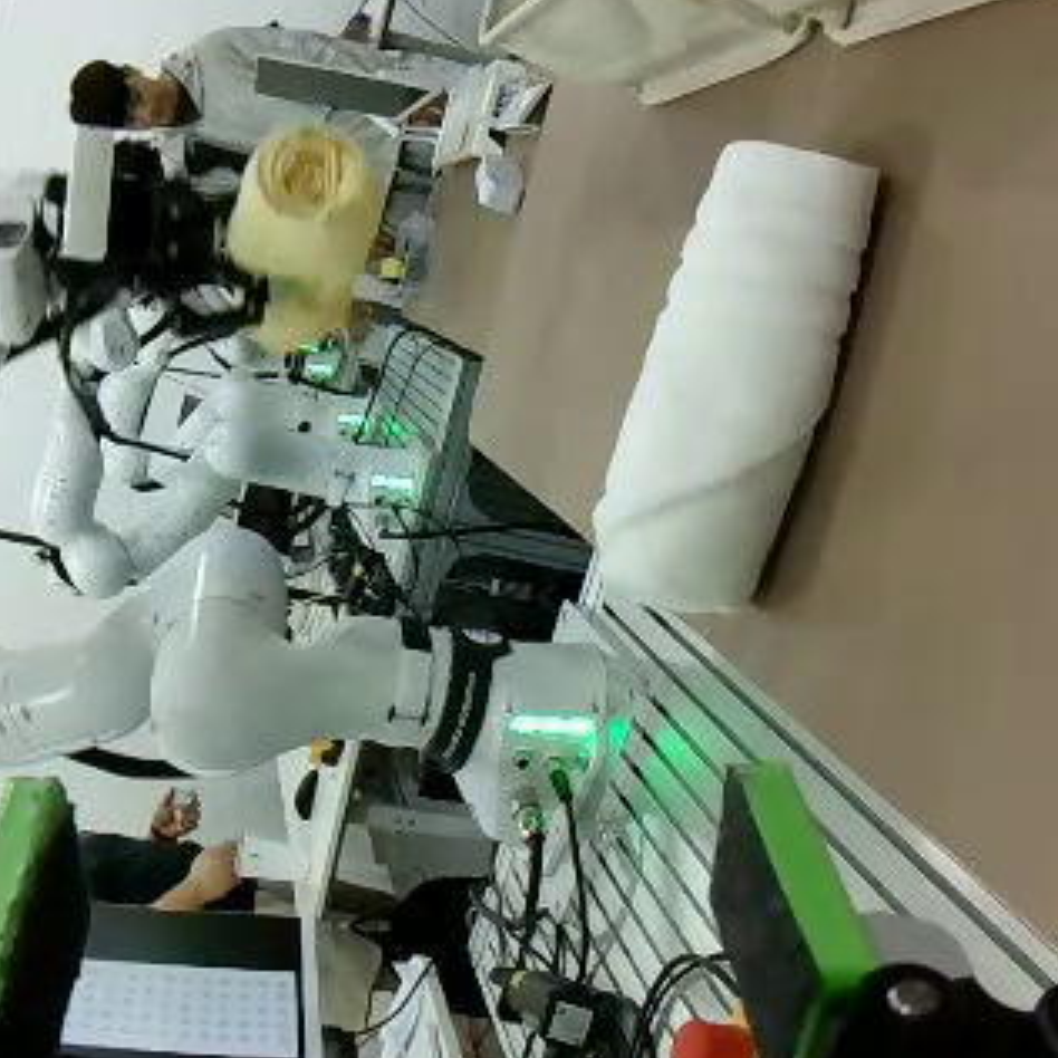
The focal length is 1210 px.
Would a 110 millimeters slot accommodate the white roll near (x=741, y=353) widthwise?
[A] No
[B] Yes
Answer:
B
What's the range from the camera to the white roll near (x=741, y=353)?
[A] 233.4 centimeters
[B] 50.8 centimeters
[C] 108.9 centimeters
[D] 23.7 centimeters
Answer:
B
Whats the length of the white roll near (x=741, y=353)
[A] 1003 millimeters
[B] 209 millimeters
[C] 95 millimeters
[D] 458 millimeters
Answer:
B
